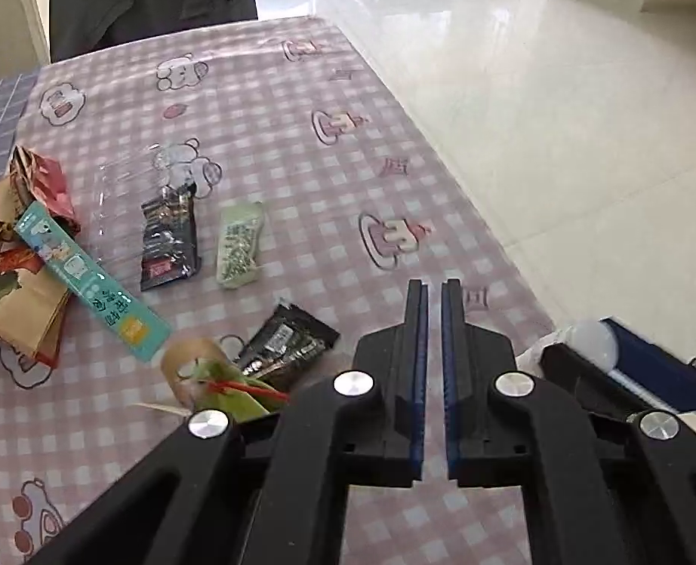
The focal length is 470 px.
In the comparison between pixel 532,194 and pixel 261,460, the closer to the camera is pixel 261,460.
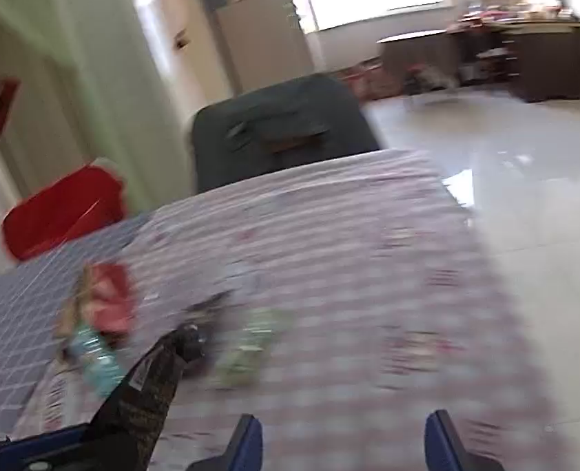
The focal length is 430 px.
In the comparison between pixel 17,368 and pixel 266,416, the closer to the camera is pixel 266,416.
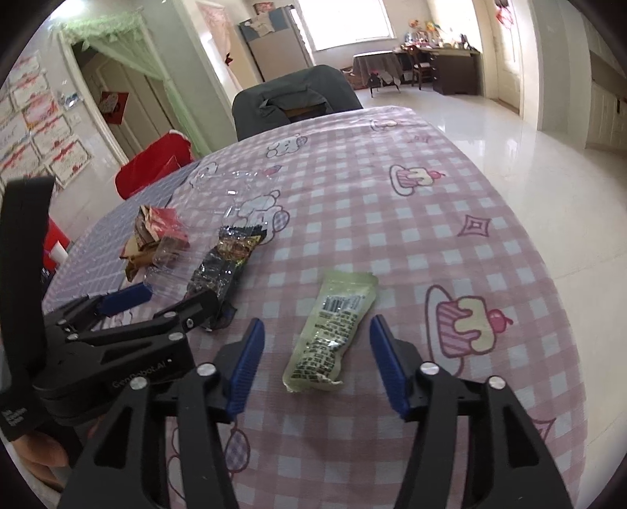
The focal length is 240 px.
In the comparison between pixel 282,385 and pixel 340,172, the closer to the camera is pixel 282,385.
